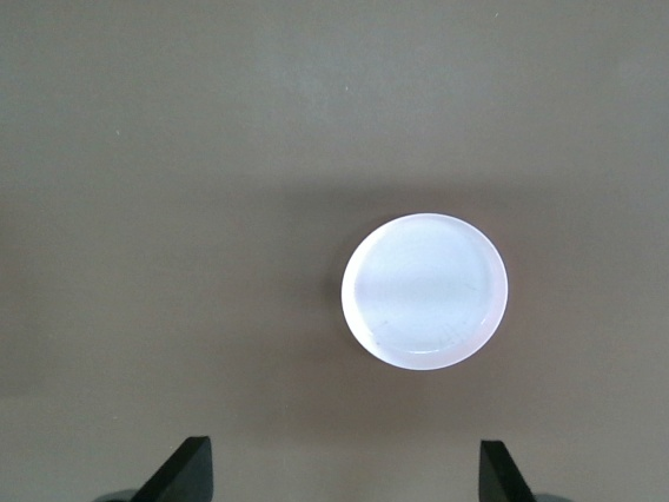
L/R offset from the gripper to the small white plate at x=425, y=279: 66 millimetres right
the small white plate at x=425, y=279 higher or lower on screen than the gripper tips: higher
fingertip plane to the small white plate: 361 millimetres
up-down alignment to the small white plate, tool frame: 24 millimetres up
